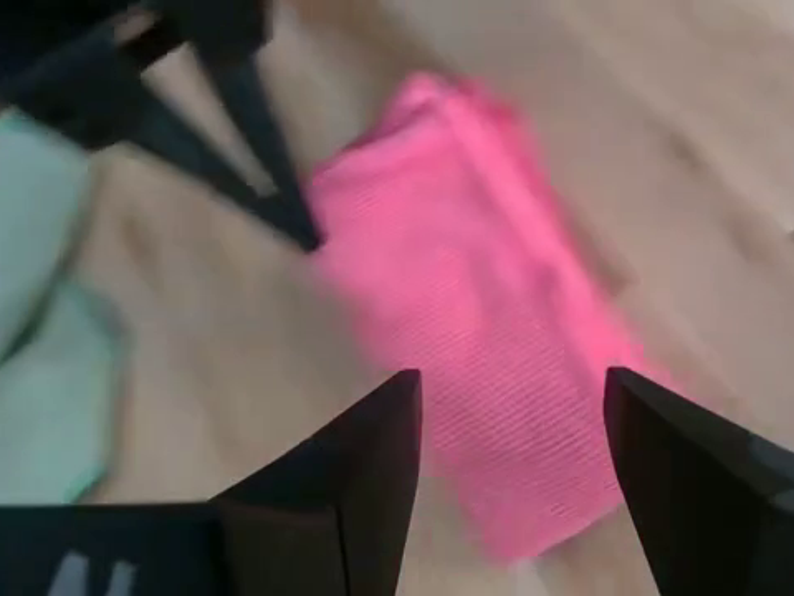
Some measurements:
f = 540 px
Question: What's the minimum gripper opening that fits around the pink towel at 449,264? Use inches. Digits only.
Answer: 3.4

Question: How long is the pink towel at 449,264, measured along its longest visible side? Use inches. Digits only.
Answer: 6.9

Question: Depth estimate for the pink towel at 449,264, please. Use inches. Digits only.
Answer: 8.2

